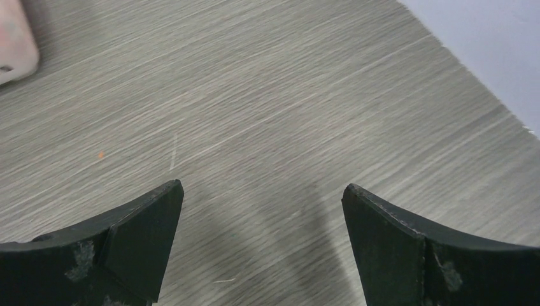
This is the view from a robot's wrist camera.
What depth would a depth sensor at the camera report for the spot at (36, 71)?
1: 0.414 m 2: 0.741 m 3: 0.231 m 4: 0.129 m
3

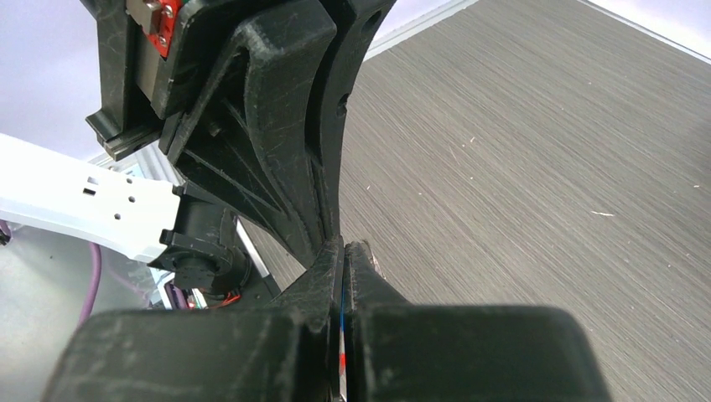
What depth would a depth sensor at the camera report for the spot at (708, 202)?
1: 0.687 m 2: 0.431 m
2

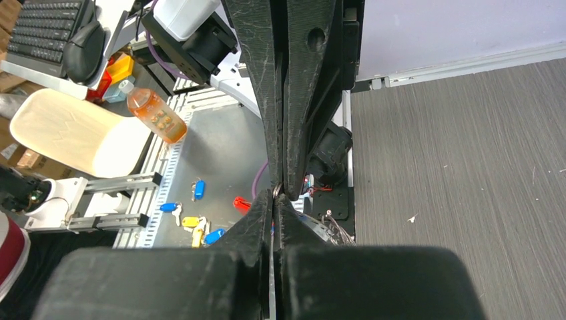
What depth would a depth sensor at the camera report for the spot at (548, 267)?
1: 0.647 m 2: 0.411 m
2

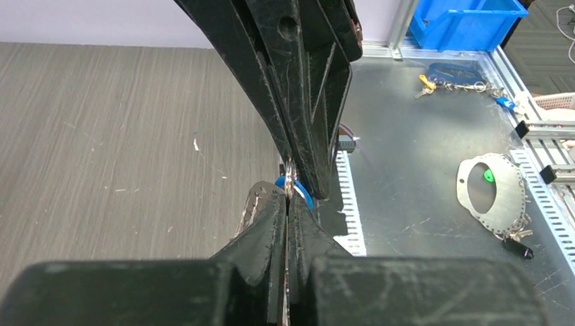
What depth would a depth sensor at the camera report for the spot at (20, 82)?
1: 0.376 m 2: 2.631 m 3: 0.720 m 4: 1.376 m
3

